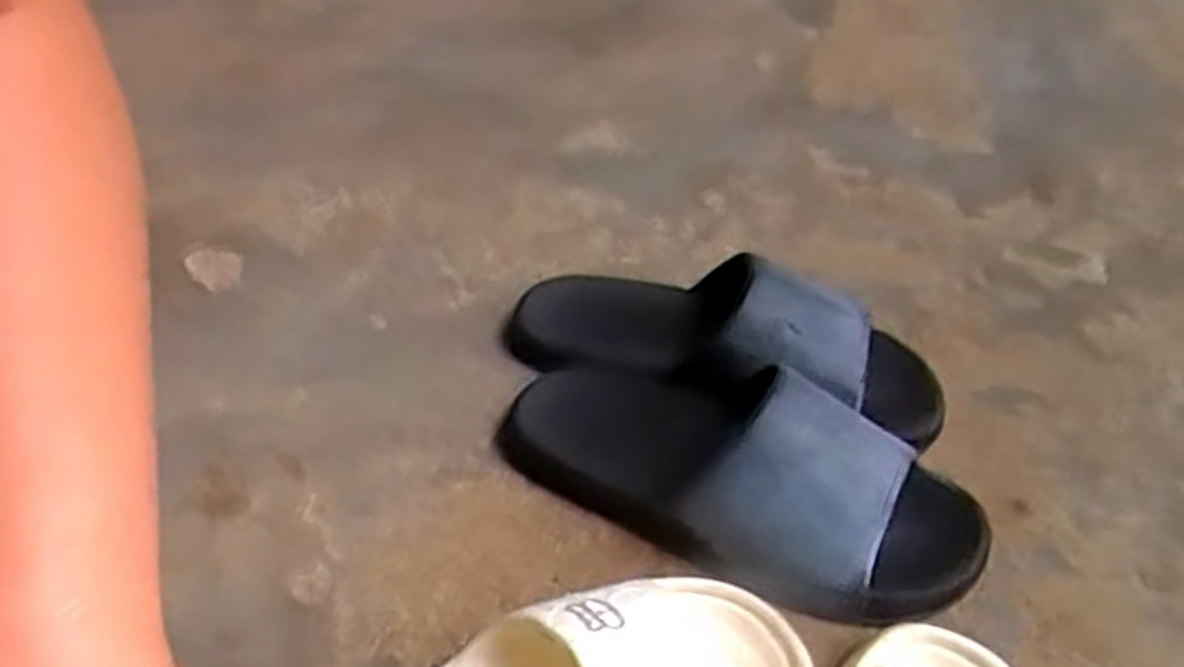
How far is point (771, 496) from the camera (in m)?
0.528
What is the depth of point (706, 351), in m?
0.602
